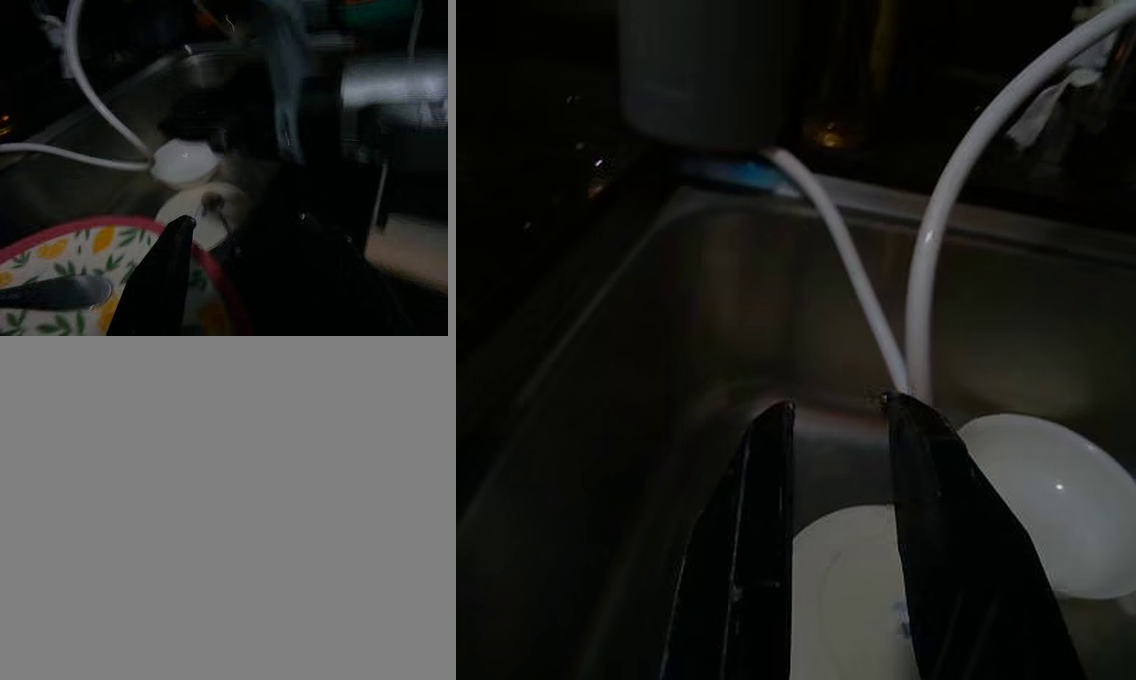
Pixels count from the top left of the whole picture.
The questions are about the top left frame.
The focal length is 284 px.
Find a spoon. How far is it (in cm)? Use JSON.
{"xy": [49, 289], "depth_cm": 15.9}
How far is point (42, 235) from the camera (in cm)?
19.2
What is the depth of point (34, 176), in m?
0.401
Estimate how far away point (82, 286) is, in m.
0.159
